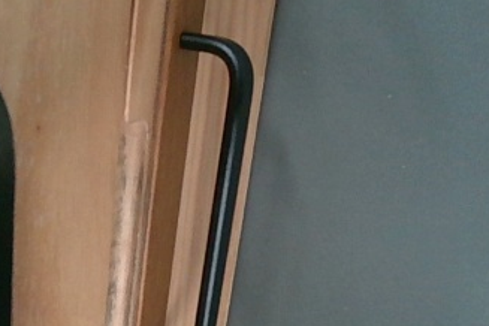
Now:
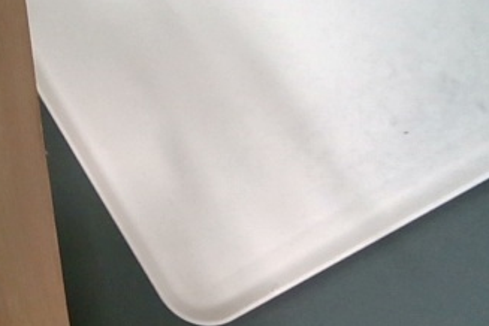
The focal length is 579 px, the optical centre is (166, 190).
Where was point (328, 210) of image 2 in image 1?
out of view
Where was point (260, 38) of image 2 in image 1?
out of view
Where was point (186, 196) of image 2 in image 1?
out of view
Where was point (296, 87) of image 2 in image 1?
out of view
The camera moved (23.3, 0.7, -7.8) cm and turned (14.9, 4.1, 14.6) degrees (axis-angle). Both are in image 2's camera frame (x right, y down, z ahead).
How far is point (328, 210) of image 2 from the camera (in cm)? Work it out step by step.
Match in image 1: out of view, so can't triangulate
Depth by eye ≈ 34.2 cm
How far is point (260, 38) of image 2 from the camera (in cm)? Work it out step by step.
Match in image 1: out of view, so can't triangulate
Depth by eye ≈ 34.7 cm
